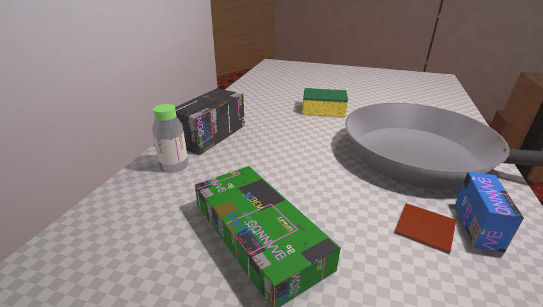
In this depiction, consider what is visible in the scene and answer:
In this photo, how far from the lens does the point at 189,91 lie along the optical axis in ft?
3.304

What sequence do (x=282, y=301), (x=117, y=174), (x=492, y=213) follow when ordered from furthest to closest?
(x=117, y=174)
(x=492, y=213)
(x=282, y=301)

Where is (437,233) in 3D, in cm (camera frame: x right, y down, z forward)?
(19.3, 9.3, 36.7)

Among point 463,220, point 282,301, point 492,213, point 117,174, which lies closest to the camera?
point 282,301

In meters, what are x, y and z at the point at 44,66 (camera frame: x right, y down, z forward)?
(-0.391, -0.150, 0.543)

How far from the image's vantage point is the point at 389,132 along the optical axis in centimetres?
59.0

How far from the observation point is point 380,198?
42.8 centimetres

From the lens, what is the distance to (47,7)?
20.93 inches

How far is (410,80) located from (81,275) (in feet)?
2.861

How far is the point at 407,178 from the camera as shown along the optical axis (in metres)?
0.445

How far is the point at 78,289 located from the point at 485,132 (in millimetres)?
604

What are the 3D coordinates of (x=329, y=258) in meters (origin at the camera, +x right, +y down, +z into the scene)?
(0.056, 0.101, 0.304)

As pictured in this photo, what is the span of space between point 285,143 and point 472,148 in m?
0.313

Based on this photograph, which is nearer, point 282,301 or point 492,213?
point 282,301

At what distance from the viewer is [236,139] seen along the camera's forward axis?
573 millimetres

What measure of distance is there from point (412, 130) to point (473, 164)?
0.130 metres

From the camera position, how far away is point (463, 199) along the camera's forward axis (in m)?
0.396

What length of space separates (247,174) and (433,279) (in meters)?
0.239

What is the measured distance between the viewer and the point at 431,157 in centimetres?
51.6

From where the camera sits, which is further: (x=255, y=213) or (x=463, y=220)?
(x=463, y=220)

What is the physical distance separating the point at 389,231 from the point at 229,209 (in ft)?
0.627

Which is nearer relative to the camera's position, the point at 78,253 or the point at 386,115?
the point at 78,253

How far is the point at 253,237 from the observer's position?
317 mm
